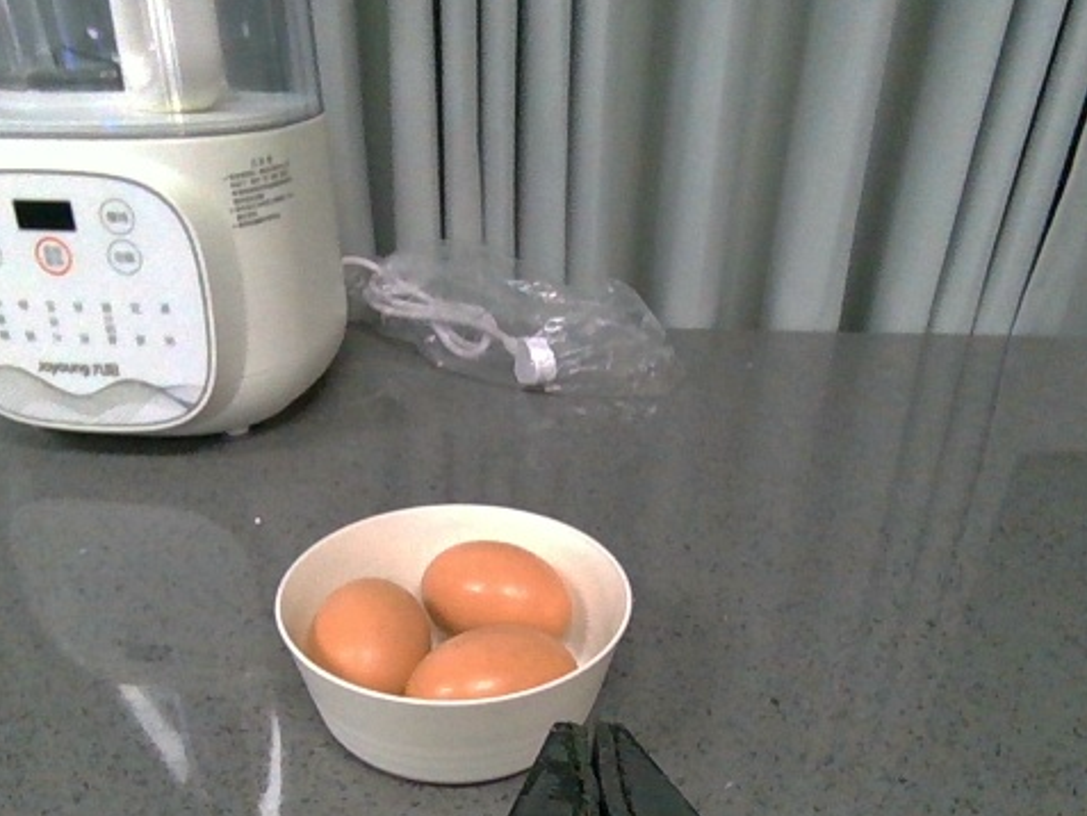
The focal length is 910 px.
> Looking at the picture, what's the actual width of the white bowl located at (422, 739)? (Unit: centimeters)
Around 10.9 centimeters across.
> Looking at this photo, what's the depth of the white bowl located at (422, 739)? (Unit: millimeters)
Estimated at 269 millimeters.
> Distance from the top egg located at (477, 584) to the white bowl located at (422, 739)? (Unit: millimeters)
About 73 millimeters.
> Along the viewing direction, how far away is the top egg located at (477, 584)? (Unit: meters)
The top egg located at (477, 584) sits about 0.325 meters away.
